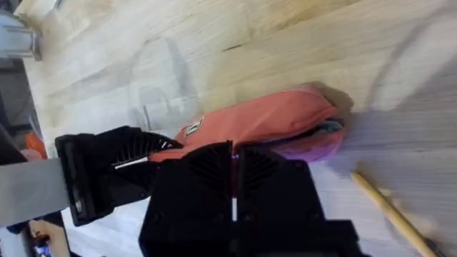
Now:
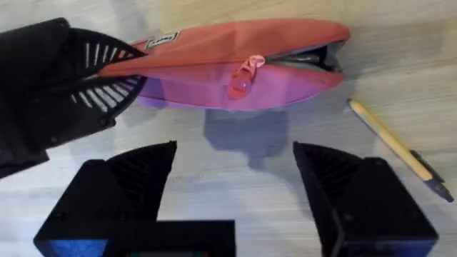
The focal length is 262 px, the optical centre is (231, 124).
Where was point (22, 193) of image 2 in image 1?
hidden
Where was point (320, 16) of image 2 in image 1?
[320, 85]
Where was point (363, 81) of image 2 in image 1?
[368, 153]
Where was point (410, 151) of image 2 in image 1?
[425, 241]
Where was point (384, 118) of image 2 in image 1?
[391, 195]
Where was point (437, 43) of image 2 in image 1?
[455, 121]
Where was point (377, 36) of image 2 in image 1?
[380, 108]
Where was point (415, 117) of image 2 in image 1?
[430, 202]
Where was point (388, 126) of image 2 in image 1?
[397, 205]
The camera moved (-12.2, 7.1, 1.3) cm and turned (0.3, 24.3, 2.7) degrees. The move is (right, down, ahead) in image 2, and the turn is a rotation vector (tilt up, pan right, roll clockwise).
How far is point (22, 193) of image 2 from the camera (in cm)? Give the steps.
Match in image 1: hidden, so can't triangulate
Estimated depth ≈ 41.7 cm
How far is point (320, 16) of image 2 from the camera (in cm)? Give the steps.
Match in image 1: (320, 85)
Lens distortion: small
With the camera's turn undone = (320, 85) rotated by (-0.3, -24.3, -2.7) degrees = (204, 87)
Disparity in x = 204 − 320 = -116 px
Pixels from centre = 204 − 231 = -27 px
Depth = (focal length × move right − pixels from centre × move ahead) / disparity = (262 × (-12.2) − (-27) × 1.3) / (-116) = (-3196.4 − (-35.1)) / (-116) = -3161.3 / (-116) = 27.3 cm
